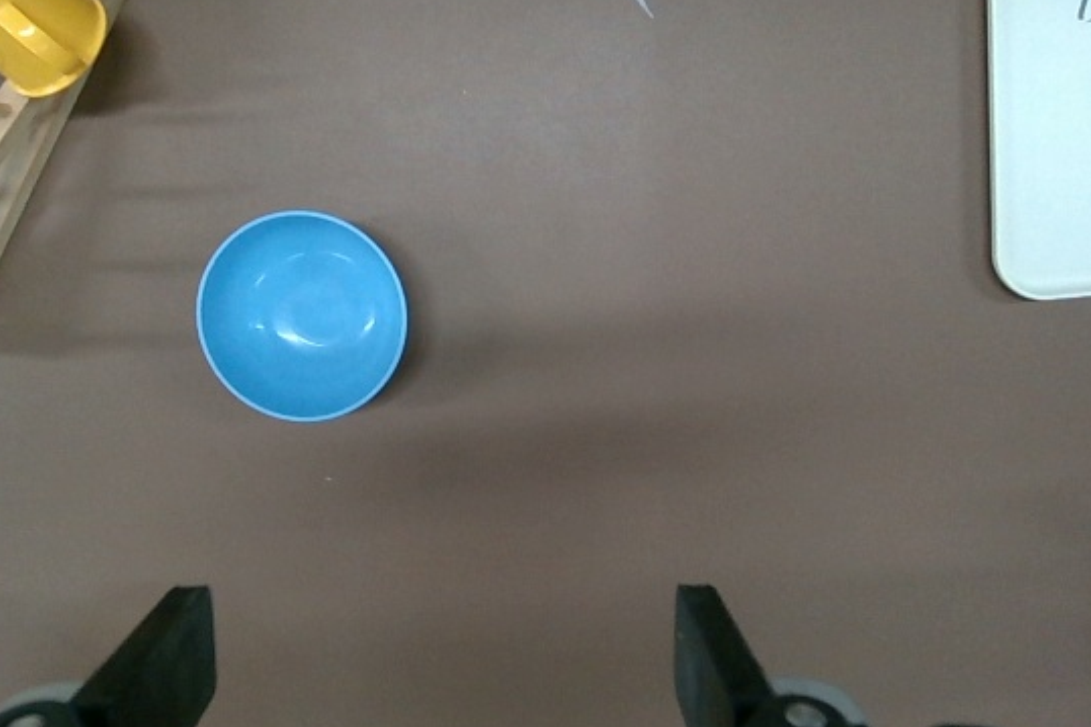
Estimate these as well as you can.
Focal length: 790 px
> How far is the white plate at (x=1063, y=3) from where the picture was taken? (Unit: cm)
Around 50.5 cm.
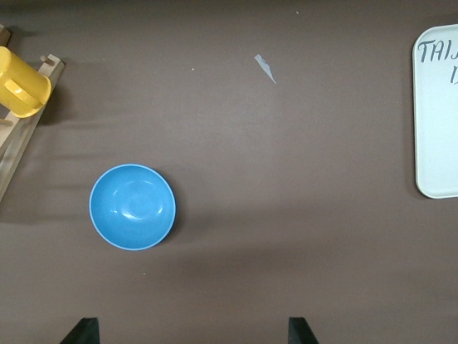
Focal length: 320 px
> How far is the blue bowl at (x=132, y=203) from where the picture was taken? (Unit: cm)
Around 52.9 cm.
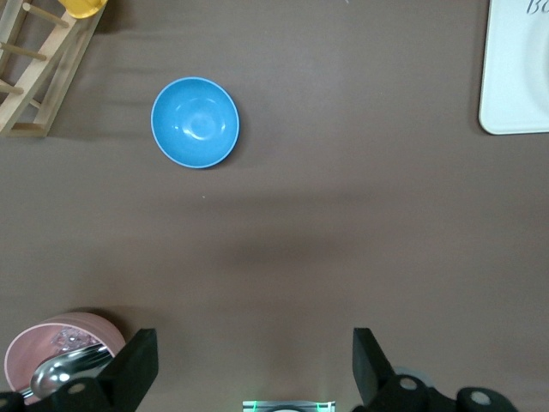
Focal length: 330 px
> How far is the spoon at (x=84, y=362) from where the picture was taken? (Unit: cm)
Around 58.6 cm.
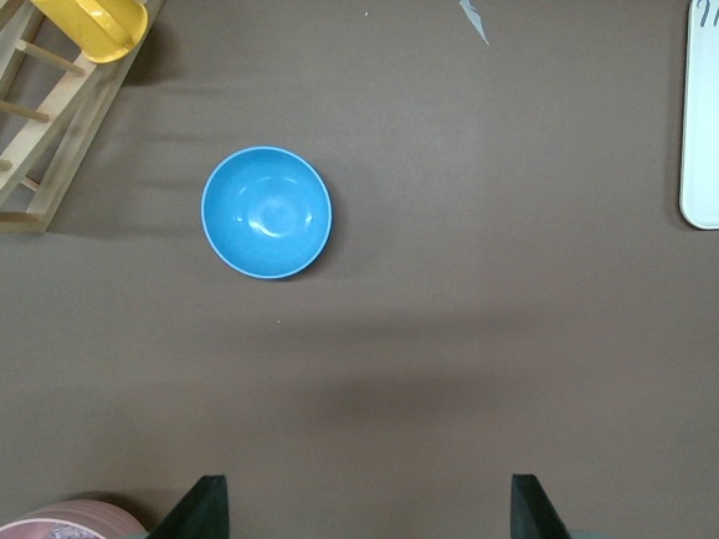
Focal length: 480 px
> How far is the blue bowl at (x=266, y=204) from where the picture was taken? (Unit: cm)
Around 52.6 cm.
